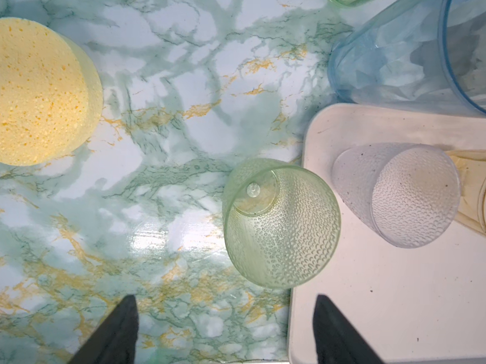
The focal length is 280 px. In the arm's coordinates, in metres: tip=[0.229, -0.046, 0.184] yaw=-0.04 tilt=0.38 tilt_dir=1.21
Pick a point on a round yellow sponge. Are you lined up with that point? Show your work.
Round yellow sponge: pixel (18, 91)
Where the gripper would land: (197, 187)
Offset right in the picture: about -0.135 m
Offset up in the picture: about 0.080 m
Picture right, in the arm's axes = (cos(yaw), sin(yaw)) = (cos(-0.04), sin(-0.04)) = (0.999, -0.040)
Picture up, in the arm's axes = (-sin(yaw), cos(yaw)) = (0.040, 0.999)
Move = offset right * picture right + offset up * picture up = -0.135 * (0.999, -0.040) + 0.080 * (0.040, 0.999) = (-0.132, 0.085) m
New position = tip + move = (0.229, -0.046) + (-0.132, 0.085) = (0.097, 0.039) m
Distance to move = sqrt((-0.132)^2 + 0.085^2) = 0.157 m
Lined up (within 0.02 m)? 0.157 >= 0.02, so no
